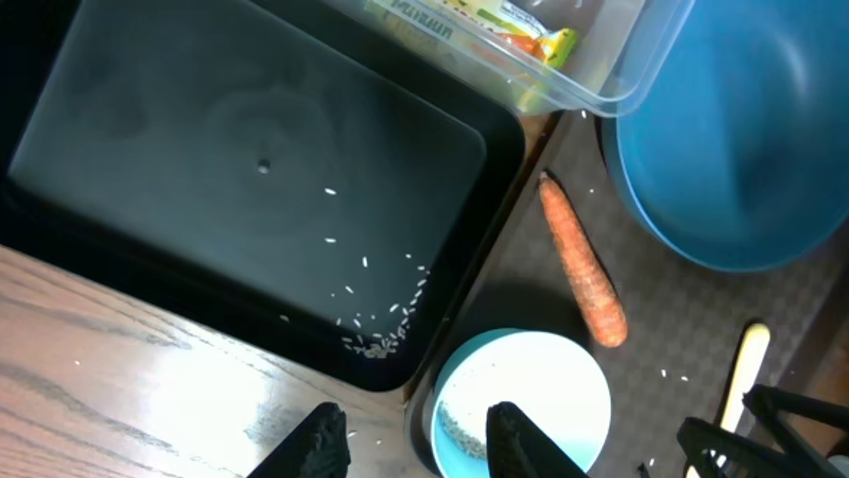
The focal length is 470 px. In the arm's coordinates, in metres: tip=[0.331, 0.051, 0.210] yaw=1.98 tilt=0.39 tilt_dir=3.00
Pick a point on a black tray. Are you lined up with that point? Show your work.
Black tray: at (163, 122)
Going straight down, the gripper lands at: (342, 270)
Error right in the image ≈ -0.103 m
Error up in the image ≈ 0.090 m
Image right, in the arm's axes = (cos(yaw), sin(yaw)) = (cos(1.98), sin(1.98)) = (-0.398, 0.917)
Image up, in the arm's axes = (-sin(yaw), cos(yaw)) = (-0.917, -0.398)
Move = error right × image right + error up × image up = -0.103 × (-0.398, 0.917) + 0.090 × (-0.917, -0.398) = (-0.042, -0.130) m
Target = tip + move = (0.331, 0.051) + (-0.042, -0.130) = (0.289, -0.079) m
Distance to move = √((-0.042)² + (-0.130)²) = 0.137 m
Lined up (within 0.02 m)? 0.137 ≥ 0.02, so no
